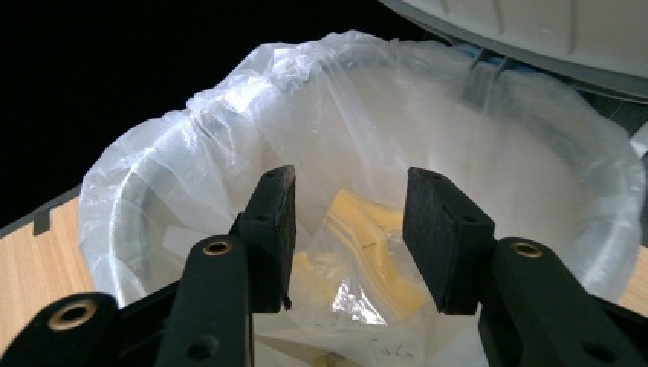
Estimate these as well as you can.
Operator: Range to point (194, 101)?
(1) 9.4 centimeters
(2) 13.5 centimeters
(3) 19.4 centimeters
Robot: (3) 19.4 centimeters
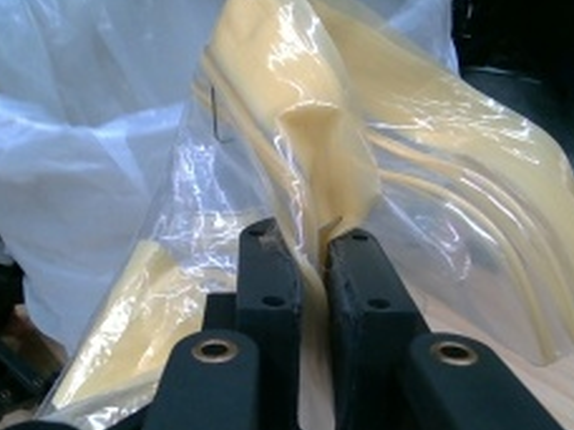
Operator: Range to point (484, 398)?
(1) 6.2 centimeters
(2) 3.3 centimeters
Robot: (1) 6.2 centimeters
